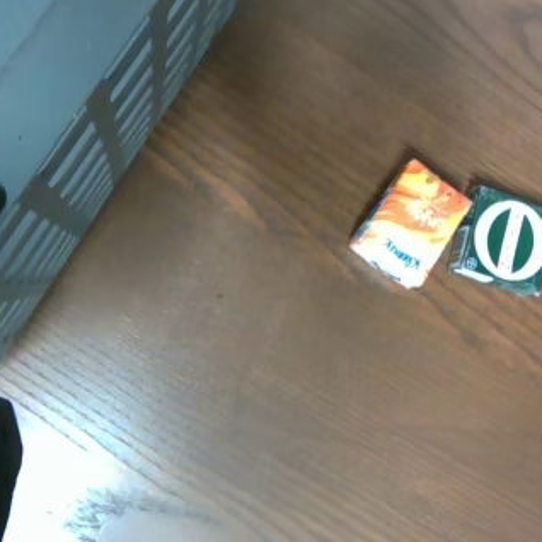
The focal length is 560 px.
Prompt: Toward which side of the frame must the orange packet be moved to get to the grey basket near (113, 29)? Say left or right.
Response: Left.

Prompt: The grey basket near (113, 29) doesn't move, so does the orange packet have to travel farther from the camera or closer to the camera to get to it?
Response: Closer.

Prompt: Is the width of the orange packet smaller than 7.9cm?
Response: Yes.

